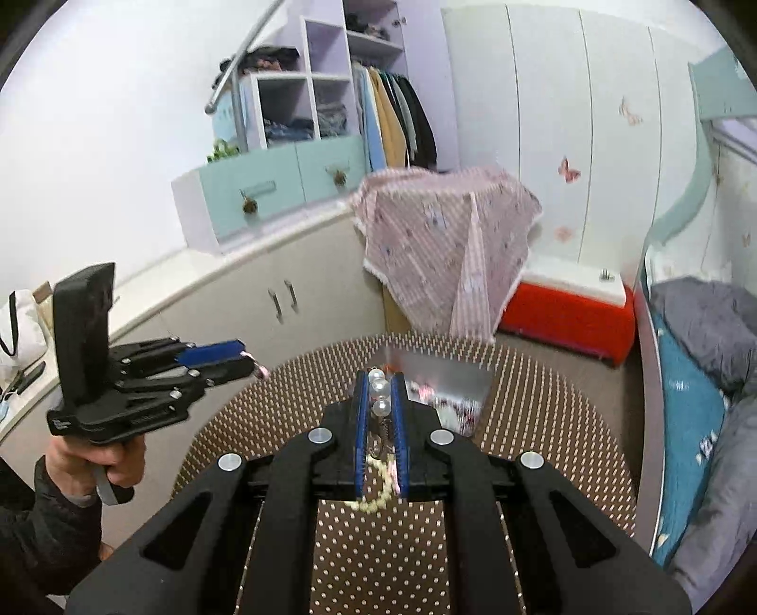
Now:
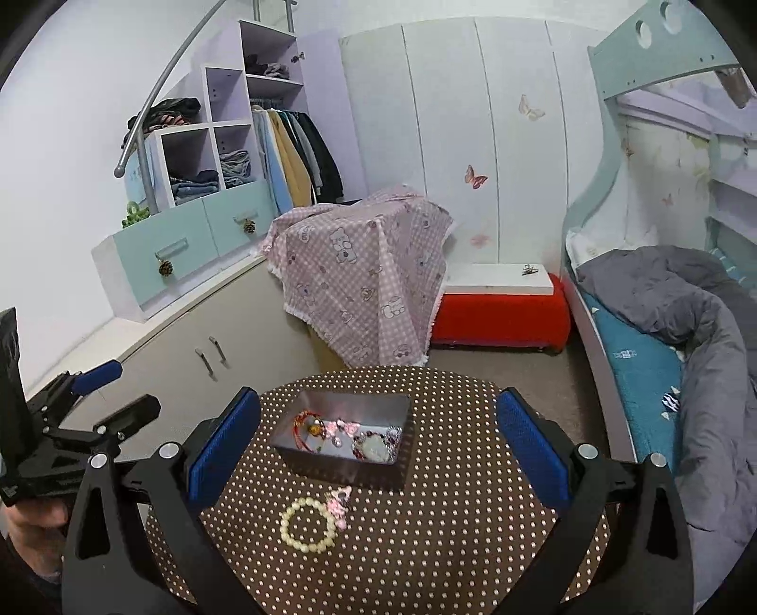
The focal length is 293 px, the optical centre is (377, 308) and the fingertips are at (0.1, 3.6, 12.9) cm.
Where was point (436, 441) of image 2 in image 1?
[505, 422]
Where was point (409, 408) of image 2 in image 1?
[491, 386]
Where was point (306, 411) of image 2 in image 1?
[385, 366]
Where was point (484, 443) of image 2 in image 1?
[548, 435]
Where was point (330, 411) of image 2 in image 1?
[406, 372]
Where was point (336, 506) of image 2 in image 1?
[395, 468]
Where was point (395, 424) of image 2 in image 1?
[472, 397]
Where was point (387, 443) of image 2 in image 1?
[459, 414]
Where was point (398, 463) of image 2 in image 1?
[472, 437]
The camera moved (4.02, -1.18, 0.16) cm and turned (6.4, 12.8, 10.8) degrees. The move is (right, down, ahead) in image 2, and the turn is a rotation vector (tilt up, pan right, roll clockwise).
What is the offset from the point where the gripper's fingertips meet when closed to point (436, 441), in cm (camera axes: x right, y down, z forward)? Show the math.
Same point in image 1: (505, 422)
Lens distortion: too large to triangulate
Depth ≈ 32.9 cm
Right of the camera ≈ 7.4 cm
Down from the camera ≈ 16.3 cm
From the fingertips = (right, down, depth) − fingertips = (7.4, 16.3, 32.9) − (0.1, 3.6, 12.9) = (7.3, 12.7, 20.0) cm
Would closing now pinch that exact spot? no
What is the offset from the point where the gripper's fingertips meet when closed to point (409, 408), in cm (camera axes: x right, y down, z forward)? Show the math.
Same point in image 1: (491, 386)
Lens distortion: too large to triangulate
Depth ≈ 31.2 cm
Right of the camera ≈ 3.7 cm
Down from the camera ≈ 11.2 cm
From the fingertips = (right, down, depth) − fingertips = (3.7, 11.2, 31.2) − (0.1, 3.6, 12.9) = (3.6, 7.6, 18.3) cm
Would closing now pinch that exact spot? no
